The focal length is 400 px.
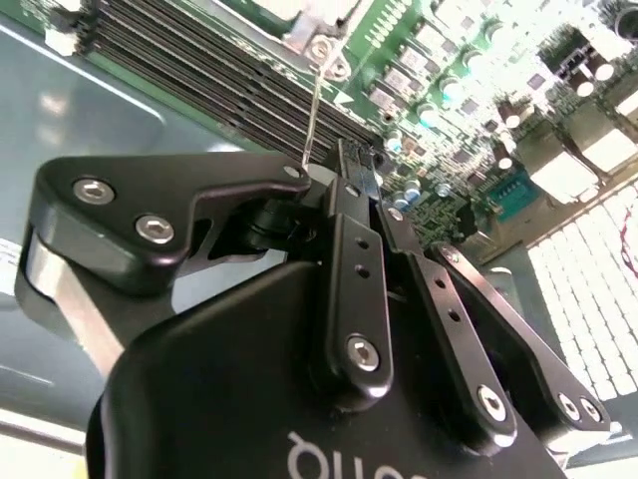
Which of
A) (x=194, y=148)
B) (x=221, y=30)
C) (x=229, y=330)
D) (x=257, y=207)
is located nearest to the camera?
(x=229, y=330)

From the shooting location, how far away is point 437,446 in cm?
6.9

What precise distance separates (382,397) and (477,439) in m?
0.019

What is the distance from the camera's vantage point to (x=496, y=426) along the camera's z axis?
0.069 meters

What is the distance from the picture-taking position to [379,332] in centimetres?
7.5

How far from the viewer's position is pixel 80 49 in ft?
0.560

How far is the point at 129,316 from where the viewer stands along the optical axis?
2.76 inches

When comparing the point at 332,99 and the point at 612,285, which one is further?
the point at 332,99

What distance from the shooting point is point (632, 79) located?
162 mm

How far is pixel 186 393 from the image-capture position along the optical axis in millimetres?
57

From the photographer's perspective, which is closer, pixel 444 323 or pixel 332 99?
pixel 444 323

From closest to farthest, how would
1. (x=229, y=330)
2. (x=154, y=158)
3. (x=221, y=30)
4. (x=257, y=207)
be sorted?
(x=229, y=330) → (x=154, y=158) → (x=257, y=207) → (x=221, y=30)

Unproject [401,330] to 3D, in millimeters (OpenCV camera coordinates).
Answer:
(20, 21, 92)

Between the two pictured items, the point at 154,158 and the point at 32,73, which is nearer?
the point at 154,158

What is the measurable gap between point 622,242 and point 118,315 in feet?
0.574

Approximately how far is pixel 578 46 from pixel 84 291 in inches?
7.37

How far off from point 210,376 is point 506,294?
0.160 m

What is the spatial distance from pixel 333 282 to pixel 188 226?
31mm

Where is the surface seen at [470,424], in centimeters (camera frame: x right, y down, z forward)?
(2.7, 3.3, 6.9)

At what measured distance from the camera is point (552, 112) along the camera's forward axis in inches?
7.11

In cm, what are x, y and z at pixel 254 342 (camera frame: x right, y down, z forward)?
(-1.1, 1.8, 6.9)

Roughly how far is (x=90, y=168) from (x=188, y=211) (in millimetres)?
20

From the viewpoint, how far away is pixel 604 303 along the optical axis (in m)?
0.148
